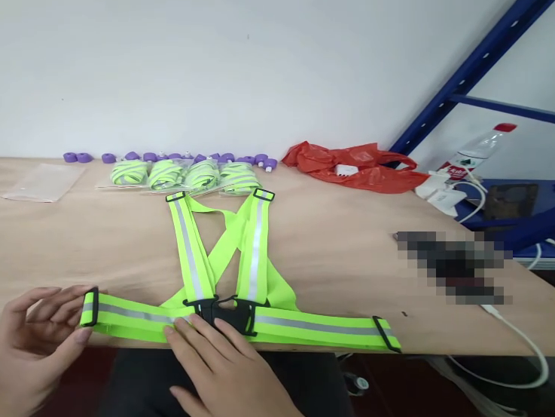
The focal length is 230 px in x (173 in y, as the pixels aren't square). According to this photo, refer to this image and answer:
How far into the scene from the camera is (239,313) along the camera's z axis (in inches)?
12.00

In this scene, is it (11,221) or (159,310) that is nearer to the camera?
(159,310)

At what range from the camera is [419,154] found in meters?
0.971

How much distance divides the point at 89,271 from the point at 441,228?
0.709 m

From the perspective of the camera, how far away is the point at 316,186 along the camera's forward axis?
0.667 m

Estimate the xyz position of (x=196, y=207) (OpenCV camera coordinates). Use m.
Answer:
(-0.166, -0.004, 0.473)

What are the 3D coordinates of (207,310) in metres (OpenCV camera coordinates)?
(-0.088, 0.178, 0.295)

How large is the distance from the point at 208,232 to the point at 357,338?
0.908ft

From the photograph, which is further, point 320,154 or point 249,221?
point 320,154

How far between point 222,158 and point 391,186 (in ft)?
1.443

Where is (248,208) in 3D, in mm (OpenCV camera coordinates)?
(-61, -1, 497)

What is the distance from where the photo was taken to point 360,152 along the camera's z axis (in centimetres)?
81.3

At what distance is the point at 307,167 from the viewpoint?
0.721 m

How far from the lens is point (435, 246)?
1.781 feet

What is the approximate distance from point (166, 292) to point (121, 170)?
0.398m

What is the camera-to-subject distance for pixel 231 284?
356 mm

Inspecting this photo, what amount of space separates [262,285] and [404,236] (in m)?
0.333

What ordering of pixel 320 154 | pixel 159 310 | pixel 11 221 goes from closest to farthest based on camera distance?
pixel 159 310
pixel 11 221
pixel 320 154

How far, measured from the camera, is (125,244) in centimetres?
35.2

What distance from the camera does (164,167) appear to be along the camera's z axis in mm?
529

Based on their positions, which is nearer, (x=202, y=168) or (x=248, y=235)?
(x=248, y=235)

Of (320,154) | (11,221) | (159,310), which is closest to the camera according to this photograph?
(159,310)

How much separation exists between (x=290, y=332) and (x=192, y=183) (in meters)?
0.397
